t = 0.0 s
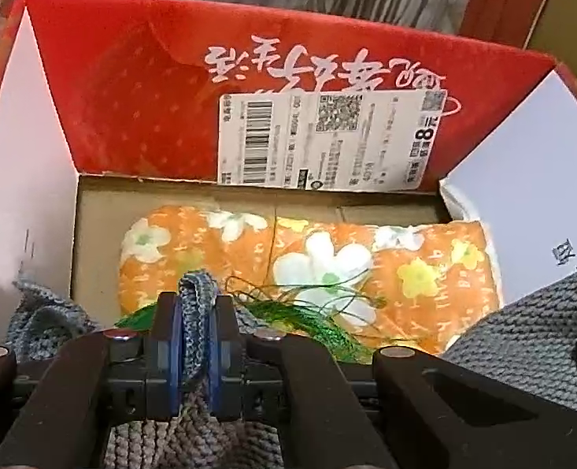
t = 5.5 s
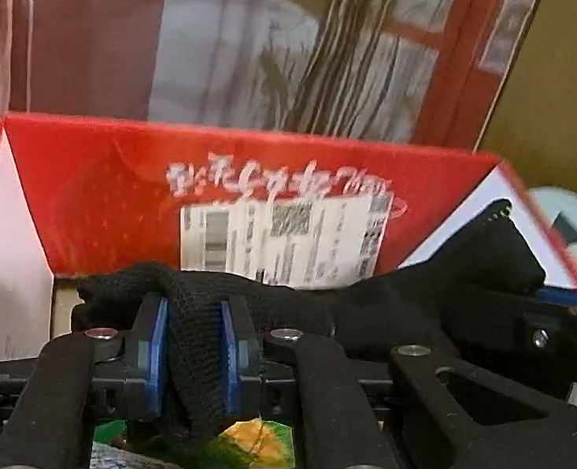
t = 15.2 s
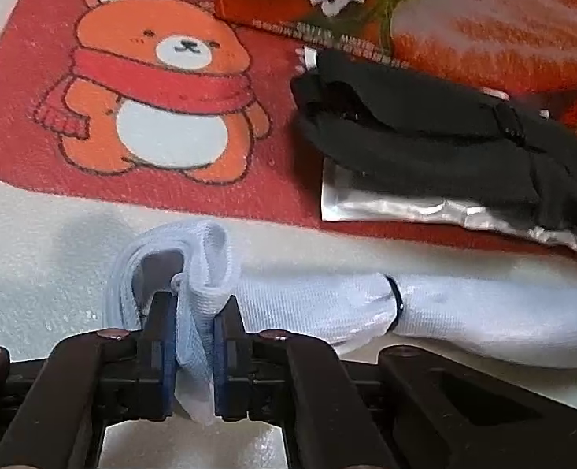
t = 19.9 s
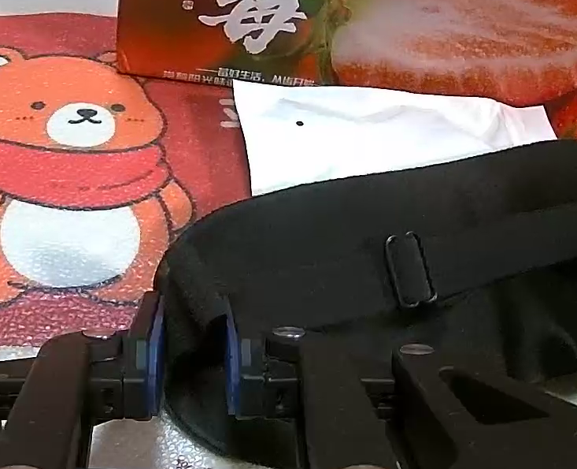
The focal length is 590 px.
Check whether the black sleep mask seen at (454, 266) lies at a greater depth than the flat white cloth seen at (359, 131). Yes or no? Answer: no
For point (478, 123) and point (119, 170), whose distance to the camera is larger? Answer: point (478, 123)
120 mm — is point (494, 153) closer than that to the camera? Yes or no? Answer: no
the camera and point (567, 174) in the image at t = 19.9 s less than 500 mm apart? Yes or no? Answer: yes
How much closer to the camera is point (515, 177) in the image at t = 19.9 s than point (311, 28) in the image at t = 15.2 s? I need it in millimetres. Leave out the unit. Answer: 78
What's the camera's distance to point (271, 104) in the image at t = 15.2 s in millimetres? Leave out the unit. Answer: 261
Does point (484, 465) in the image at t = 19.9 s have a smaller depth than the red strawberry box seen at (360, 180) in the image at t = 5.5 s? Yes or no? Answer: yes
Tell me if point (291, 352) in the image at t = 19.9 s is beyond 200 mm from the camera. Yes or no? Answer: no
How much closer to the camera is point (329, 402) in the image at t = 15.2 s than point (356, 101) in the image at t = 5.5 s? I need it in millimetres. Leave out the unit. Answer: 489
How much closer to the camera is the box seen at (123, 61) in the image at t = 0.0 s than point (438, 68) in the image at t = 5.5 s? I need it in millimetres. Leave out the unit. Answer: 310
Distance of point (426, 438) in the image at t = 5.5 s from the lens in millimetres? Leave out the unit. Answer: 79
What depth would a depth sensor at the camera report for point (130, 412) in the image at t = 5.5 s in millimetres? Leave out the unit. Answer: 94
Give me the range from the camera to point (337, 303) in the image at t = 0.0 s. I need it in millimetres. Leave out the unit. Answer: 289
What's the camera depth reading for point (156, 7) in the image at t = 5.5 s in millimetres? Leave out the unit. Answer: 442
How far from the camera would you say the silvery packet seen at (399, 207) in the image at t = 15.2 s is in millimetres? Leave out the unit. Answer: 228
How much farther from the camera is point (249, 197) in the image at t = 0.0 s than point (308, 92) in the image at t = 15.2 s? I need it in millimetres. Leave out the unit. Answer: 115
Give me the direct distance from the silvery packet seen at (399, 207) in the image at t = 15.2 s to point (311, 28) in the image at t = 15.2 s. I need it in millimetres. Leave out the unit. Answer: 118
